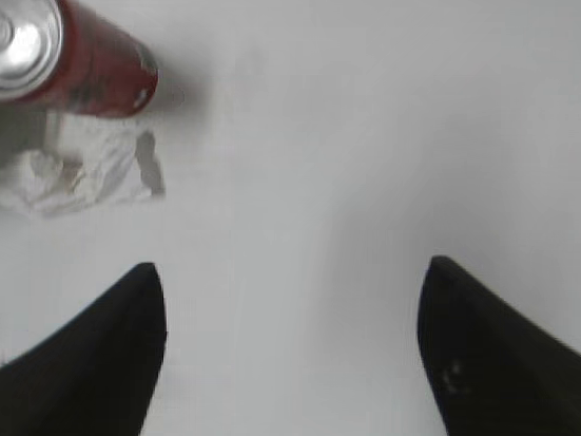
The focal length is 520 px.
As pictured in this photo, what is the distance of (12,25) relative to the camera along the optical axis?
0.194 metres

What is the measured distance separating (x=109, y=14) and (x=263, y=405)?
276 millimetres

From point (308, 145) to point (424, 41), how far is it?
3.90 inches

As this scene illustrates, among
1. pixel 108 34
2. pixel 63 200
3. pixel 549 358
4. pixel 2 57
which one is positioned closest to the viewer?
pixel 549 358

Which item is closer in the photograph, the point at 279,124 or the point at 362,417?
the point at 279,124

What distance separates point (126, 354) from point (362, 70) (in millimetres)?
271

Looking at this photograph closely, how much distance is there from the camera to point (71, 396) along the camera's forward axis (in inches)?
2.97

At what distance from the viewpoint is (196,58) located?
32.6 centimetres

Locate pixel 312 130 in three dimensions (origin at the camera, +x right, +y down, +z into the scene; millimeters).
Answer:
(14, -57, 334)

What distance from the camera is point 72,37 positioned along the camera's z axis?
8.05 inches

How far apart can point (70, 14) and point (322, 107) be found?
0.167 metres

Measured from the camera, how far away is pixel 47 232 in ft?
1.127

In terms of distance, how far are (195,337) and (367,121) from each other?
7.27 inches

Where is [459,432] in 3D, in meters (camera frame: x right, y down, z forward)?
(0.033, 0.041, 0.102)

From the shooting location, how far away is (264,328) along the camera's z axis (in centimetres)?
35.6

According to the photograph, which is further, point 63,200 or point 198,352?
point 198,352

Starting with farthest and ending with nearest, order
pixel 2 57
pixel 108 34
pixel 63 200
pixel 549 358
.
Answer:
pixel 63 200
pixel 108 34
pixel 2 57
pixel 549 358

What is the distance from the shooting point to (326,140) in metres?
0.336

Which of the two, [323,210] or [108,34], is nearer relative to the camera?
[108,34]

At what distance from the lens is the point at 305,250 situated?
0.348 metres

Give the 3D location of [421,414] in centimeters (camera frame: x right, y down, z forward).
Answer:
(9.1, 13.6, 36.8)

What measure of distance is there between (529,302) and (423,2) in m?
0.212

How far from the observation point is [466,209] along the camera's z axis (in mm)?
344
